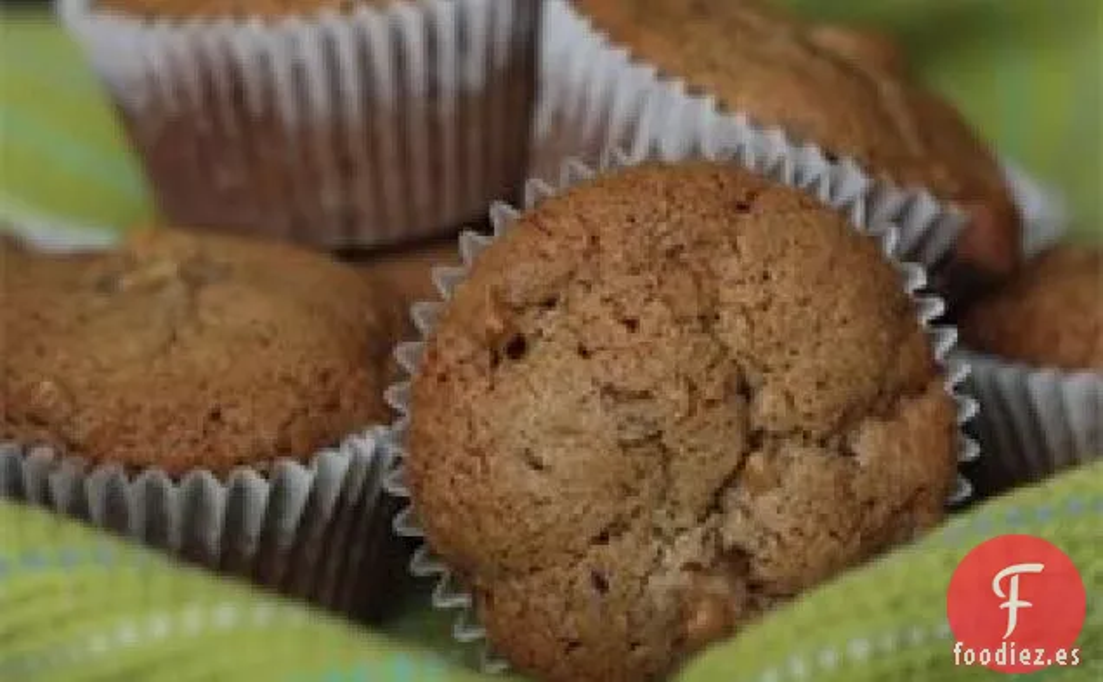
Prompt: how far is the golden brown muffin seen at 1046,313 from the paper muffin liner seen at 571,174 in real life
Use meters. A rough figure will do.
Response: 0.08 m.

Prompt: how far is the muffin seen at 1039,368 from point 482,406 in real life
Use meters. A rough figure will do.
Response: 0.10 m.

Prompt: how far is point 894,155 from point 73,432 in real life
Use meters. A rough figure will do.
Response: 0.11 m.

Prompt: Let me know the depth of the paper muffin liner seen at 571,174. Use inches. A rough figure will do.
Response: 14 in.

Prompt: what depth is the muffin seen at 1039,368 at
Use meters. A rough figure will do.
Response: 0.38 m.

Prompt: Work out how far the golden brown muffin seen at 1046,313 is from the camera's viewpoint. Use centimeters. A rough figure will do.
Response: 39 cm.

